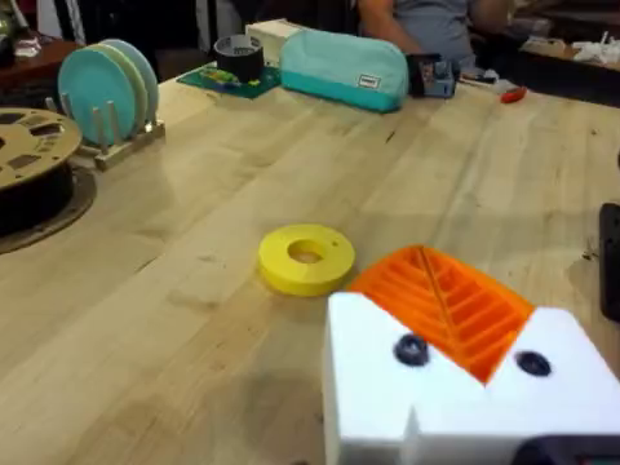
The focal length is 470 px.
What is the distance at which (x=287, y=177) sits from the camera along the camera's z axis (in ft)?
1.89

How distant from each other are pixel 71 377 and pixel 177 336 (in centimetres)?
7.7

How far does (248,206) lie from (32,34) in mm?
1283

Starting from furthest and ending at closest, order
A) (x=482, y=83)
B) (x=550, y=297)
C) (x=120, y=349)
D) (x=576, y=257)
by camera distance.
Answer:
(x=482, y=83) > (x=576, y=257) > (x=550, y=297) > (x=120, y=349)

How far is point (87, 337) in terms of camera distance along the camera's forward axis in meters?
0.36

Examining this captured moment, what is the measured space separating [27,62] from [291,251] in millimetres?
1128

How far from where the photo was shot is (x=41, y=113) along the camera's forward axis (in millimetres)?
535

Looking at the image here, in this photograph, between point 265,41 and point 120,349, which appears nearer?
point 120,349

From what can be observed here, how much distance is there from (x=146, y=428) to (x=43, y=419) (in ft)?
0.22

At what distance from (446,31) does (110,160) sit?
4.160 feet

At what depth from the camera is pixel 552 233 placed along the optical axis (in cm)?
50.4

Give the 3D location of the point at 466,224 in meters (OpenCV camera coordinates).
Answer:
(0.170, -0.009, 0.510)

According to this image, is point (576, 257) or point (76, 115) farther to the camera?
point (76, 115)

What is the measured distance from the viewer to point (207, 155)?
611 mm

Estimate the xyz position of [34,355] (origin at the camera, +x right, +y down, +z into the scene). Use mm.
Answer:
(-203, 91, 343)

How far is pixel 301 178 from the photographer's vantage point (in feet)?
1.89

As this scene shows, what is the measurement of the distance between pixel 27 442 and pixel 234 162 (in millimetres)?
390

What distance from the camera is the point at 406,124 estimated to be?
0.73 m

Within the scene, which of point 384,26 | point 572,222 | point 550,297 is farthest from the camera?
point 384,26

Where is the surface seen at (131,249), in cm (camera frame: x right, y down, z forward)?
(-17.1, 1.7, 44.8)

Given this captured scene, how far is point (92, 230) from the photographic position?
0.47m

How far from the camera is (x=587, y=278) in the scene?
0.45 meters

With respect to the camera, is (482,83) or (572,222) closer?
(572,222)
